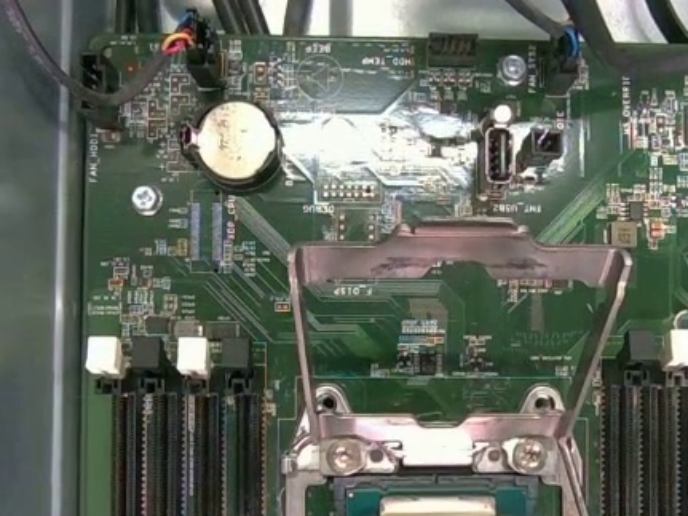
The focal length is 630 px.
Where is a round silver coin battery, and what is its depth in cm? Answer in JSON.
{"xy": [238, 139], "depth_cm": 15.8}
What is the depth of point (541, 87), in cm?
16.8
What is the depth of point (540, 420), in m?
0.162
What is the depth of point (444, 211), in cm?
16.6
